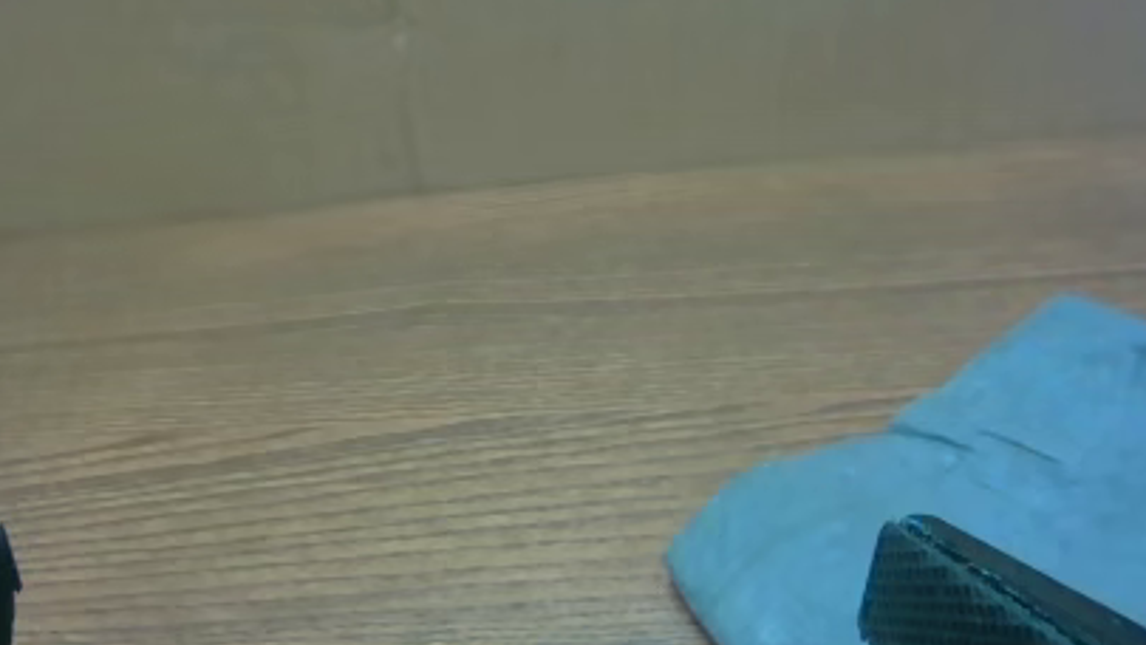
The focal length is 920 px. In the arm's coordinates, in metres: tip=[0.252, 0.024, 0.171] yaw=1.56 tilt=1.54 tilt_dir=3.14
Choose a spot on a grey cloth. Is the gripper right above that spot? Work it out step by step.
Grey cloth: pixel (1130, 445)
Going straight down, the gripper lands: below the image
Error right in the image ≈ 0.224 m
Error up in the image ≈ 0.193 m
Image right, in the arm's axes = (cos(yaw), sin(yaw)) = (cos(1.56), sin(1.56)) = (0.011, 1.000)
Image up, in the arm's axes = (-sin(yaw), cos(yaw)) = (-1.000, 0.011)
Move = error right × image right + error up × image up = 0.224 × (0.011, 1.000) + 0.193 × (-1.000, 0.011) = (-0.191, 0.226) m
Goal = tip + move = (0.252, 0.024) + (-0.191, 0.226) = (0.061, 0.250) m
Distance to move = √((-0.191)² + 0.226²) = 0.296 m
Lined up (within 0.02 m)? 0.296 ≥ 0.02, so no
